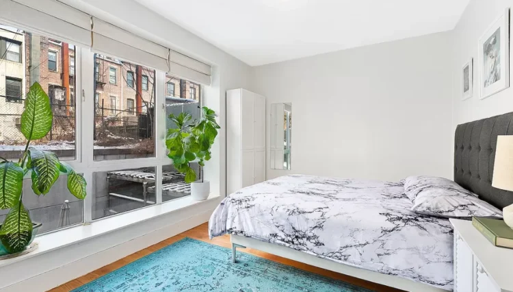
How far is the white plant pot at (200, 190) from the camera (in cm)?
337.9
